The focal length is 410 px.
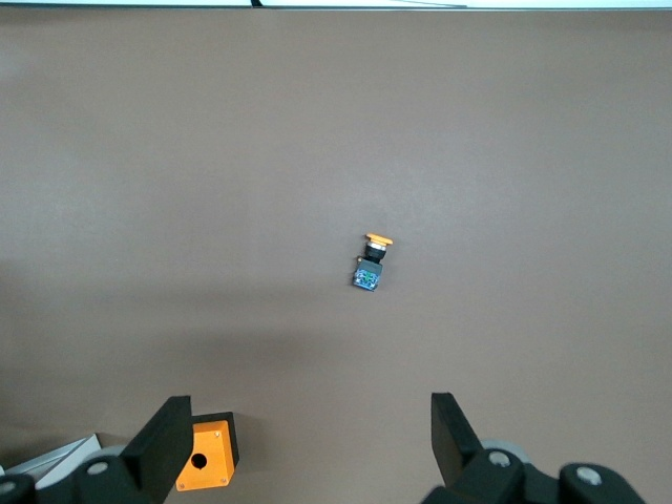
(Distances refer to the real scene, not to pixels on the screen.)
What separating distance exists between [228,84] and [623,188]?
1.972ft

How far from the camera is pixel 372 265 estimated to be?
1.883ft

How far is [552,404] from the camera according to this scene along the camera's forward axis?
609mm

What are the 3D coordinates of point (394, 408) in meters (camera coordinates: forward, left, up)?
(0.612, -0.084, -0.235)

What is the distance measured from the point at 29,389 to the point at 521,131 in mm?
833

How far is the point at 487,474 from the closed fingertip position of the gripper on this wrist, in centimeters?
8.1

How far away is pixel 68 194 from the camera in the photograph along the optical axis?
0.602m

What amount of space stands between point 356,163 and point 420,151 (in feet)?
0.313

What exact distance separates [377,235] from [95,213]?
42.1 centimetres

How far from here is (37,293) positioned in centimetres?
60.8

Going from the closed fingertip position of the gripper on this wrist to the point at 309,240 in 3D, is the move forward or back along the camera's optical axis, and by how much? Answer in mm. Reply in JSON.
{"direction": "forward", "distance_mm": 438}

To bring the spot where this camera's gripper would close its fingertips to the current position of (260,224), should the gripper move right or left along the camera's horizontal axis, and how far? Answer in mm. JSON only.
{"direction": "left", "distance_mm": 104}

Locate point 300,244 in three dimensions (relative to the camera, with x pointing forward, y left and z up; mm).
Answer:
(602, 56, 14)

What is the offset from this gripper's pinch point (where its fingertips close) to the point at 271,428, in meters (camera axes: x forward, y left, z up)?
(0.450, 0.091, -0.206)

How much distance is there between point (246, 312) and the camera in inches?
23.90

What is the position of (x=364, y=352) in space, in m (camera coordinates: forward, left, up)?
(0.608, -0.040, -0.148)

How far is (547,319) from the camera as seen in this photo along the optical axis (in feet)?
1.982

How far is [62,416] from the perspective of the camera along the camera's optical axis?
0.615m

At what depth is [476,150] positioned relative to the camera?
23.38 inches

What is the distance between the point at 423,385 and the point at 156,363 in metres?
0.404

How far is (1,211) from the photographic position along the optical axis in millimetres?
603

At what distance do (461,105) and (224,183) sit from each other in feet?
1.201
